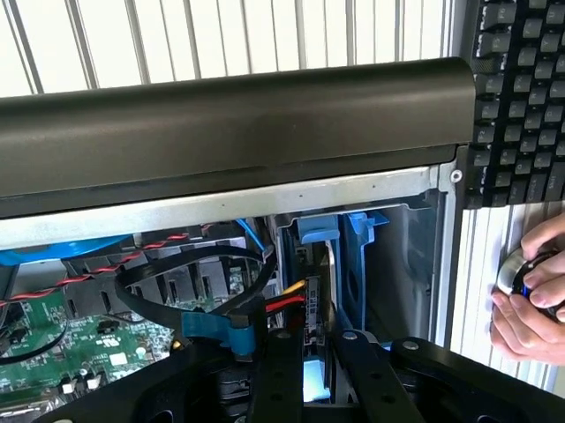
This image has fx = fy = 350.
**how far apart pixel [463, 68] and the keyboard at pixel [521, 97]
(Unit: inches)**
Around 7.7 in.

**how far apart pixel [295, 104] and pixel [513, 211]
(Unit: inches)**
Around 12.8 in.

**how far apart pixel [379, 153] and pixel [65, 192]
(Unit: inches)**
Around 4.3 in.

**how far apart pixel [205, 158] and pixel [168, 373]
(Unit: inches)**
Around 2.6 in.

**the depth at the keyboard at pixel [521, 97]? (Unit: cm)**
Approximately 27.2 cm.

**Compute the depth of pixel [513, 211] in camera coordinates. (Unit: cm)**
Roughly 34.7 cm.

